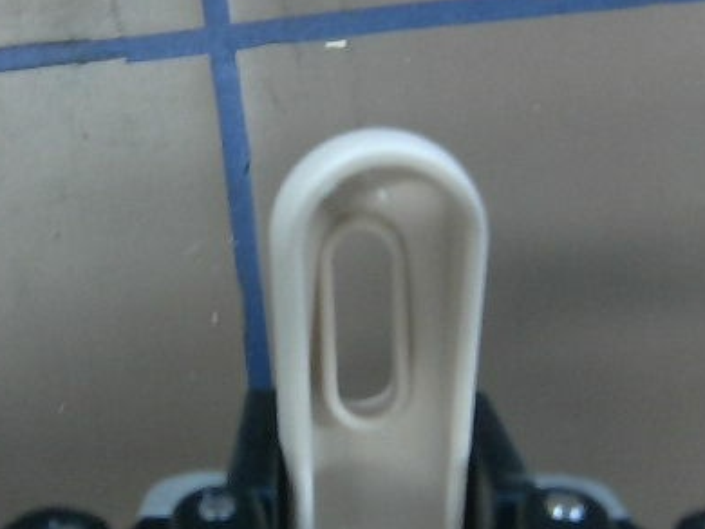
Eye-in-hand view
(1) What's the range from the camera to the surface at (272,4)?
Solution: 32.1 cm.
(2) Which is the closer of the two, the surface at (46,201) or the surface at (418,282)?
Solution: The surface at (418,282).
(3) I want to know how far the surface at (118,369) is from the camera.
Solution: 34.0 cm.
